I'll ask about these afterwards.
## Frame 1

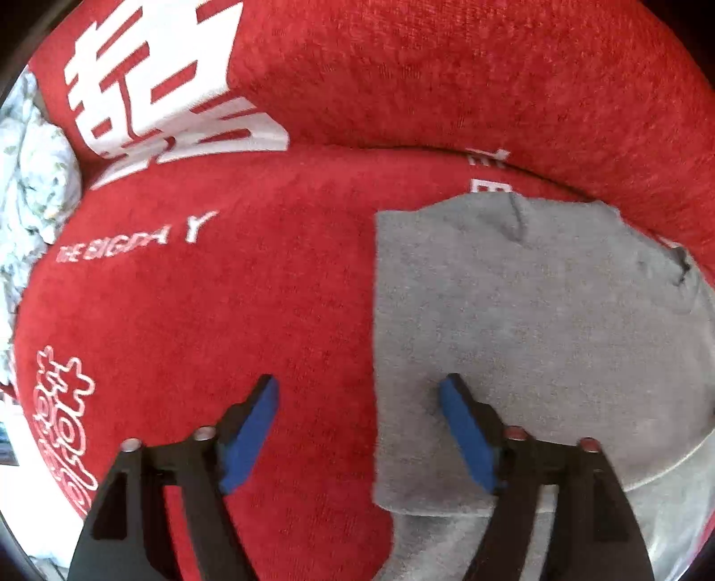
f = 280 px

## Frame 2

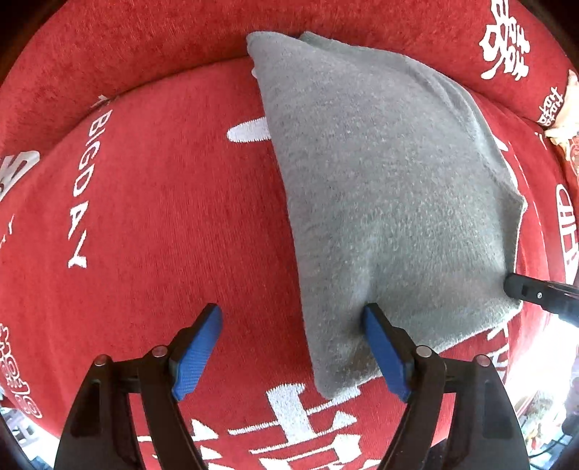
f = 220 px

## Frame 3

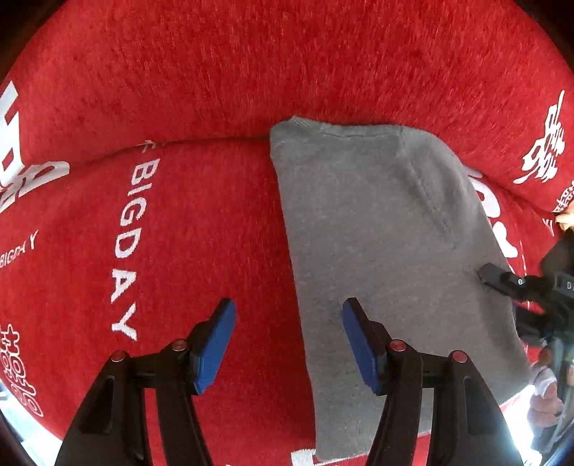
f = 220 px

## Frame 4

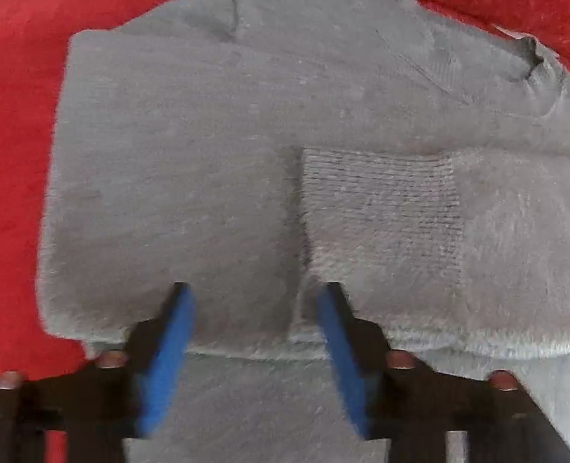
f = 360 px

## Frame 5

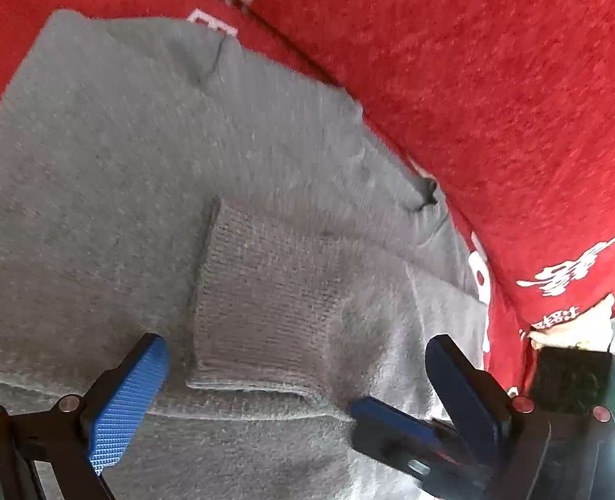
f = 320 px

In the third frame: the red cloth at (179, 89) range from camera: 124 mm
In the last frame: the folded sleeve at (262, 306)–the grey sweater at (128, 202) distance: 75 mm
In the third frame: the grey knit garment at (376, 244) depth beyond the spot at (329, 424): 57 mm
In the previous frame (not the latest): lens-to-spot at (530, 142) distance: 188 mm
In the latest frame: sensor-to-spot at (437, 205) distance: 286 mm
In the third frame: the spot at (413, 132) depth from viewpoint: 169 mm
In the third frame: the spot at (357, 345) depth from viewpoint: 89 mm
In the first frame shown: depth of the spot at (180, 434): 154 mm
